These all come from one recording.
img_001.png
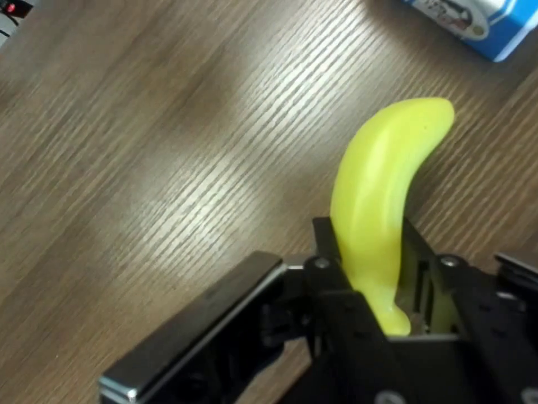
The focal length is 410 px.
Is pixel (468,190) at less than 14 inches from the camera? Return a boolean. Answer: true
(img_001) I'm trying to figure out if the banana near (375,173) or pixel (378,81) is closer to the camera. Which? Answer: banana near (375,173)
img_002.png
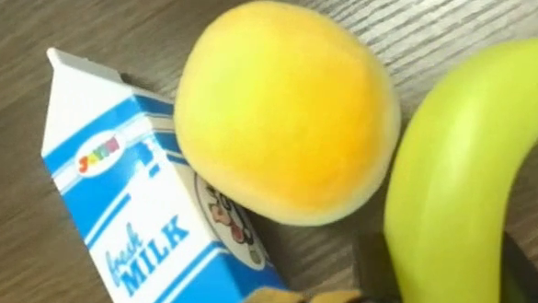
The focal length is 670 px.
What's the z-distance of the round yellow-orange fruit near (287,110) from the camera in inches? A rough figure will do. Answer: 7
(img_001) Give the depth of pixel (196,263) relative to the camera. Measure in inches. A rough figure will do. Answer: 9
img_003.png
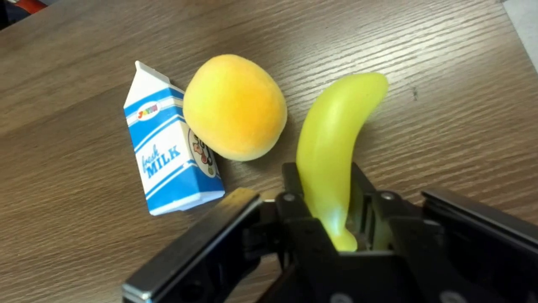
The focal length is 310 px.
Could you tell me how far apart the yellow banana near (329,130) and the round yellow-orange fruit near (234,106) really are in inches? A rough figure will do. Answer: 2
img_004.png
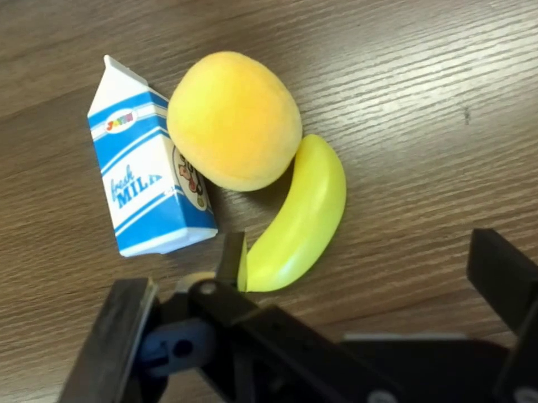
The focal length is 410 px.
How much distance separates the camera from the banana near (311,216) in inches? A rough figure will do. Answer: 8
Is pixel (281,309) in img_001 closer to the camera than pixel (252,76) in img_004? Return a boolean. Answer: true
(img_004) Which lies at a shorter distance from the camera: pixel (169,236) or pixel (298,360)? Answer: pixel (298,360)
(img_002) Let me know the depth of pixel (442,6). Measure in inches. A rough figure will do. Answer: 9
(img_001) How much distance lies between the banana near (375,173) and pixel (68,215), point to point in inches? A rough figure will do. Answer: 7
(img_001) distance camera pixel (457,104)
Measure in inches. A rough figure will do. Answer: 8
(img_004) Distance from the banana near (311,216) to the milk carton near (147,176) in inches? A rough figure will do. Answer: 3
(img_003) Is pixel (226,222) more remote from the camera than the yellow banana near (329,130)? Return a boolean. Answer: false
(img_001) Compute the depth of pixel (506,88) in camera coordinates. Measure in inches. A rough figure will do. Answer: 8
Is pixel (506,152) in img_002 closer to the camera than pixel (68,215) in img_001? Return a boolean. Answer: true
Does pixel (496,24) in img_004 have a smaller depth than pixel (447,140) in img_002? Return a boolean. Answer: false
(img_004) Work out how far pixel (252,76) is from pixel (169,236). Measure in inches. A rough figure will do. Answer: 3
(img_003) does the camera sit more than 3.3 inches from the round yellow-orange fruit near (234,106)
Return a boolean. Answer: true
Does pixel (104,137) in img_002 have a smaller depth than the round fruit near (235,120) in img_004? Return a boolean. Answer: false
